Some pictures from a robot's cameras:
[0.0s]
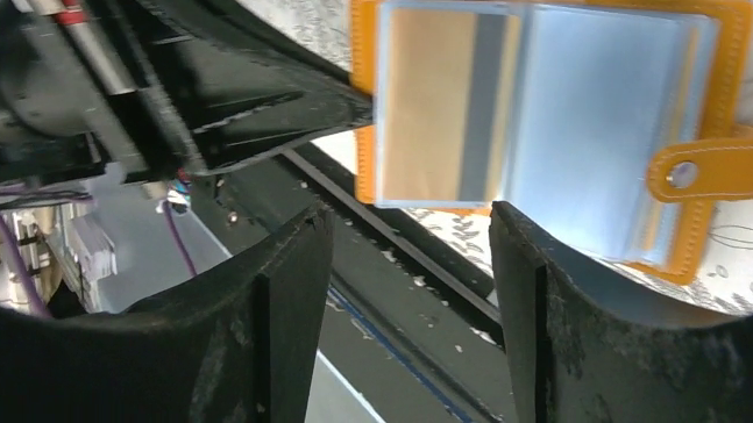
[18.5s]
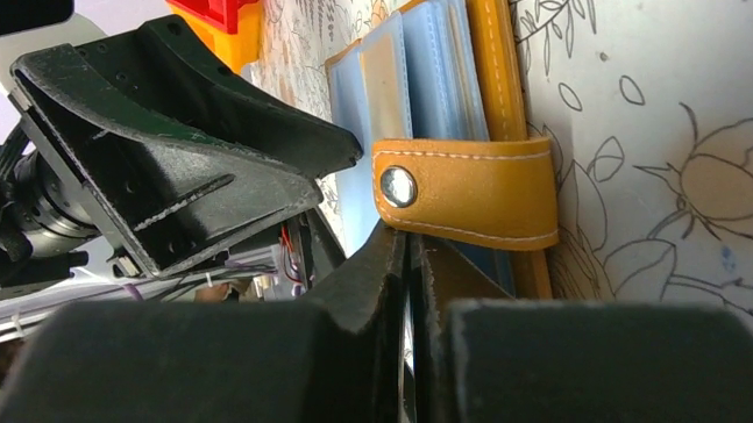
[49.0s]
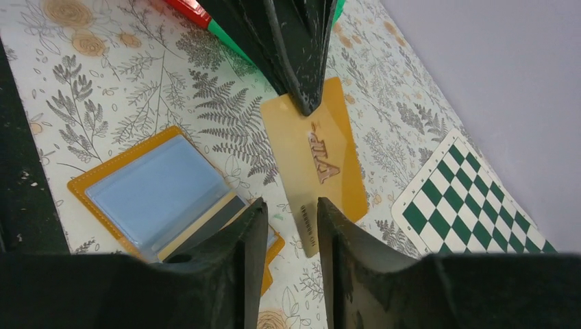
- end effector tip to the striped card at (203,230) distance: 12.8 centimetres
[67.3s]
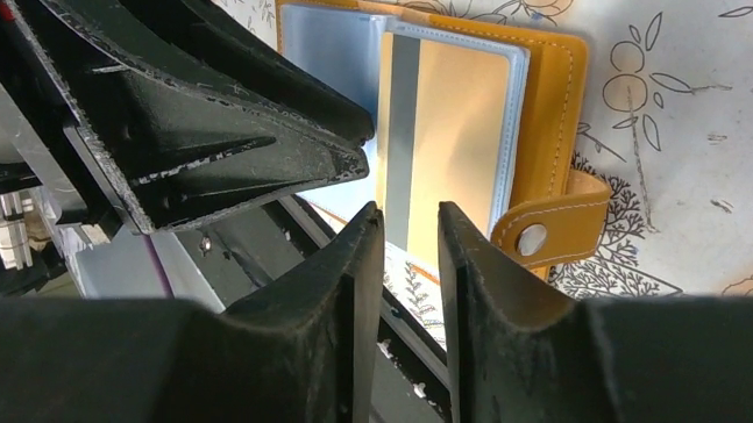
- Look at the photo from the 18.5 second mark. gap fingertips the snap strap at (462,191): 4.6 centimetres
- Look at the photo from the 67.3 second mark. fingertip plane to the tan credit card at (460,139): 2.9 centimetres
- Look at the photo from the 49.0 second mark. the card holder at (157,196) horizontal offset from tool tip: Left 11.1 centimetres
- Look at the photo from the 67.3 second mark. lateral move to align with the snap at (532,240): Right 3.3 centimetres
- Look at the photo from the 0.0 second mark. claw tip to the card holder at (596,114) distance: 8.8 centimetres
